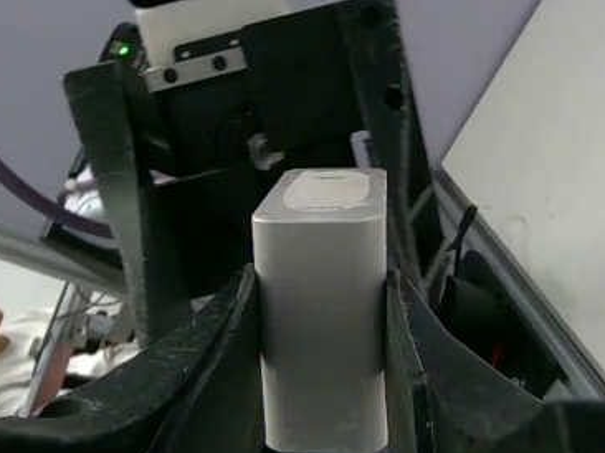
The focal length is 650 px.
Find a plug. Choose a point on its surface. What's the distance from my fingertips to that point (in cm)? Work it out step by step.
Where the fingertips would meet: pixel (323, 287), depth ≈ 14.9 cm
Plug: pixel (321, 334), depth ≈ 13.9 cm
Ahead = object depth - fingertip depth = 13.9 - 14.9 = -1.0 cm
Right of the fingertips ≈ 0.0 cm
Down from the fingertips ≈ 0.9 cm
Straight-line distance = √(ahead² + right² + down²) = √((-1.0)² + 0.0² + 0.9²) = 1.3 cm
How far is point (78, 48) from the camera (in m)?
0.71
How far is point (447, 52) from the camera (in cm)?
80.5
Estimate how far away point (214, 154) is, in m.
0.27
